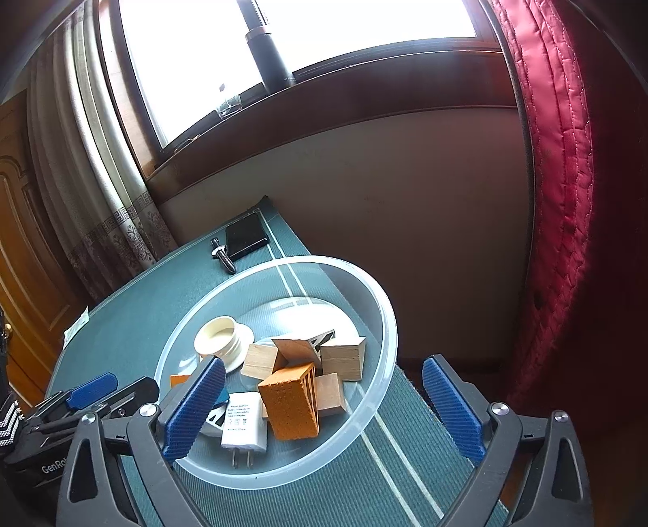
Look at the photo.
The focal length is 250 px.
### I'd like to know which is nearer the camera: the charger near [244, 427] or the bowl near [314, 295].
It looks like the charger is nearer.

